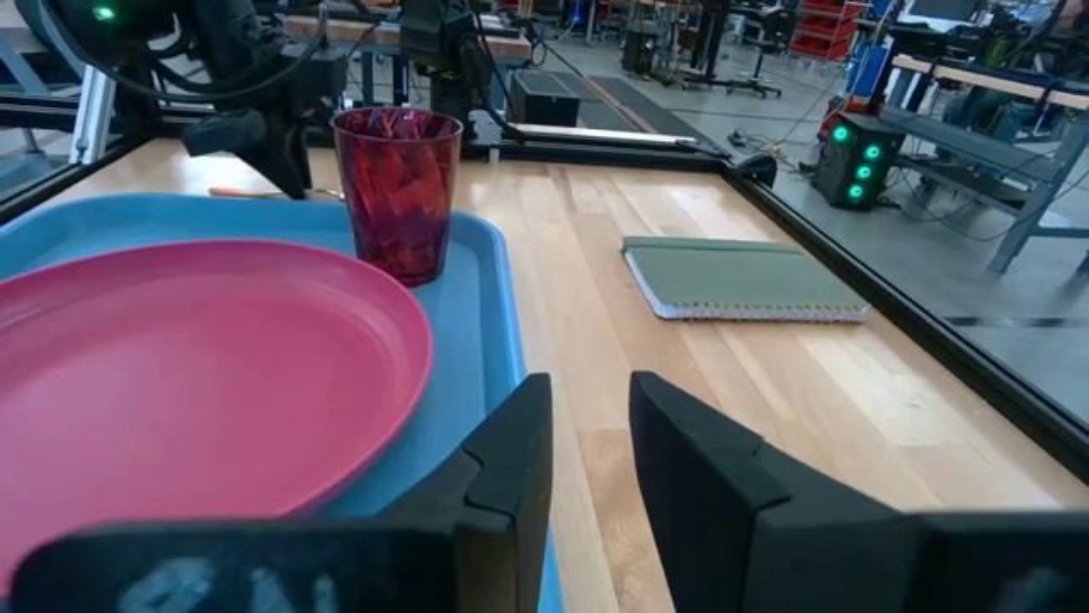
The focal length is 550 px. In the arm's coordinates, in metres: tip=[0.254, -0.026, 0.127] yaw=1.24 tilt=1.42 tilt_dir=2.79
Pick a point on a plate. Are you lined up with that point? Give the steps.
Plate: pixel (216, 360)
Where the gripper would land if it went straight down: below the image
Gap right in the image ≈ -0.183 m
Gap up in the image ≈ 0.170 m
Image right, in the arm's axes = (cos(yaw), sin(yaw)) = (cos(1.24), sin(1.24)) = (0.325, 0.946)
Image up, in the arm's axes = (-sin(yaw), cos(yaw)) = (-0.946, 0.325)
Move = gap right · image right + gap up · image up = -0.183 · (0.325, 0.946) + 0.170 · (-0.946, 0.325) = (-0.220, -0.118) m
Goal = tip + move = (0.254, -0.026) + (-0.220, -0.118) = (0.034, -0.144) m
Distance to move = √((-0.220)² + (-0.118)²) = 0.250 m
Lined up (within 0.02 m)? 0.250 ≥ 0.02, so no
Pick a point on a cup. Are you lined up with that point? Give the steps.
Cup: pixel (399, 143)
Where the gripper would land if it went straight down: below the image
Gap right in the image ≈ -0.101 m
Gap up in the image ≈ 0.269 m
Image right, in the arm's axes = (cos(yaw), sin(yaw)) = (cos(1.24), sin(1.24)) = (0.325, 0.946)
Image up, in the arm's axes = (-sin(yaw), cos(yaw)) = (-0.946, 0.325)
Move = gap right · image right + gap up · image up = -0.101 · (0.325, 0.946) + 0.269 · (-0.946, 0.325) = (-0.287, -0.008) m
Goal = tip + move = (0.254, -0.026) + (-0.287, -0.008) = (-0.033, -0.034) m
Distance to move = √((-0.287)² + (-0.008)²) = 0.287 m
Lined up (within 0.02 m)? 0.287 ≥ 0.02, so no
